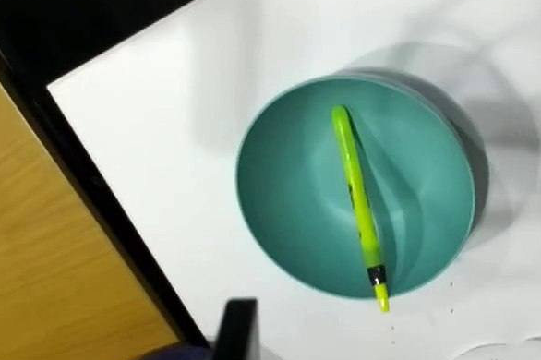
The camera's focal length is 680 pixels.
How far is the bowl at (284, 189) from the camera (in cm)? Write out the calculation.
Physical size ≈ 18.8 cm
Opposite edges: (238, 200), (486, 169)
Size in the image = √((486 − 238)² + (200 − 169)²) = 250 px
Depth = focal length × physical size / size in the image = 680 × 18.8 / 250 = 51.1 cm
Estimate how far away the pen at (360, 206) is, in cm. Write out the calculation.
Physical size ≈ 15.8 cm
Opposite edges: (337, 105), (385, 311)
Size in the image = √((385 − 337)² + (311 − 105)²) = 212 px
Depth = focal length × physical size / size in the image = 680 × 15.8 / 212 = 50.7 cm
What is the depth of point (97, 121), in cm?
57.0
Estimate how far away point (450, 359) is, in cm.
59.2
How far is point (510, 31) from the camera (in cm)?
46.2
